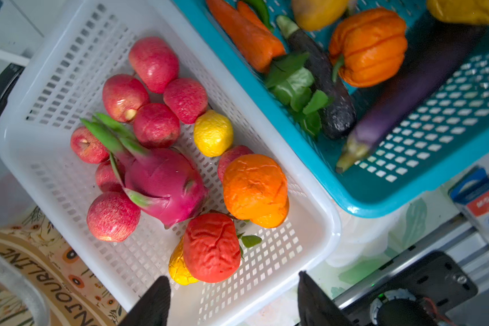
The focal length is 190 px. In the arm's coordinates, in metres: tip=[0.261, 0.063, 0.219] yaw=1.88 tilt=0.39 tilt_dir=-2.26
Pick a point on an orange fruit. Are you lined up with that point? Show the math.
Orange fruit: at (255, 179)
Spot straight below the gripper: (249, 216)
Error right in the picture ~ 0.006 m
Error up in the picture ~ 0.035 m
Picture right, in the arm's axes = (cos(yaw), sin(yaw)) = (cos(1.88), sin(1.88)) = (-0.304, 0.953)
Picture up, in the arm's axes = (-sin(yaw), cos(yaw)) = (-0.953, -0.304)
Move = error right * picture right + error up * picture up = 0.006 * (-0.304, 0.953) + 0.035 * (-0.953, -0.304) = (-0.035, -0.005) m
Target = tip + move = (0.261, 0.063) + (-0.035, -0.005) = (0.226, 0.058) m
Distance to move = sqrt((-0.035)**2 + (-0.005)**2) = 0.035 m
Lined up (within 0.02 m)? 0.035 >= 0.02, so no
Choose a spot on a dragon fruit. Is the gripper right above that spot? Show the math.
Dragon fruit: at (162, 183)
Spot straight below the gripper: (249, 216)
Error right in the picture ~ -0.103 m
Error up in the picture ~ 0.023 m
Picture right, in the arm's axes = (cos(yaw), sin(yaw)) = (cos(1.88), sin(1.88)) = (-0.304, 0.953)
Picture up, in the arm's axes = (-sin(yaw), cos(yaw)) = (-0.953, -0.304)
Move = error right * picture right + error up * picture up = -0.103 * (-0.304, 0.953) + 0.023 * (-0.953, -0.304) = (0.009, -0.105) m
Target = tip + move = (0.261, 0.063) + (0.009, -0.105) = (0.270, -0.042) m
Distance to move = sqrt(0.009**2 + (-0.105)**2) = 0.105 m
Lined up (within 0.02 m)? 0.105 >= 0.02, so no
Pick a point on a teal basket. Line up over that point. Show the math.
Teal basket: at (448, 133)
Spot straight below the gripper: (249, 216)
Error right in the picture ~ 0.178 m
Error up in the picture ~ 0.073 m
Picture right, in the arm's axes = (cos(yaw), sin(yaw)) = (cos(1.88), sin(1.88)) = (-0.304, 0.953)
Picture up, in the arm's axes = (-sin(yaw), cos(yaw)) = (-0.953, -0.304)
Move = error right * picture right + error up * picture up = 0.178 * (-0.304, 0.953) + 0.073 * (-0.953, -0.304) = (-0.124, 0.147) m
Target = tip + move = (0.261, 0.063) + (-0.124, 0.147) = (0.137, 0.210) m
Distance to move = sqrt((-0.124)**2 + 0.147**2) = 0.192 m
Lined up already (within 0.02 m)? 0.192 >= 0.02, so no
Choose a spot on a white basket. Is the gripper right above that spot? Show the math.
White basket: at (82, 54)
Spot straight below the gripper: (249, 216)
Error right in the picture ~ -0.200 m
Error up in the picture ~ 0.164 m
Picture right, in the arm's axes = (cos(yaw), sin(yaw)) = (cos(1.88), sin(1.88)) = (-0.304, 0.953)
Picture up, in the arm's axes = (-sin(yaw), cos(yaw)) = (-0.953, -0.304)
Move = error right * picture right + error up * picture up = -0.200 * (-0.304, 0.953) + 0.164 * (-0.953, -0.304) = (-0.095, -0.240) m
Target = tip + move = (0.261, 0.063) + (-0.095, -0.240) = (0.166, -0.177) m
Distance to move = sqrt((-0.095)**2 + (-0.240)**2) = 0.258 m
Lined up (within 0.02 m)? 0.258 >= 0.02, so no
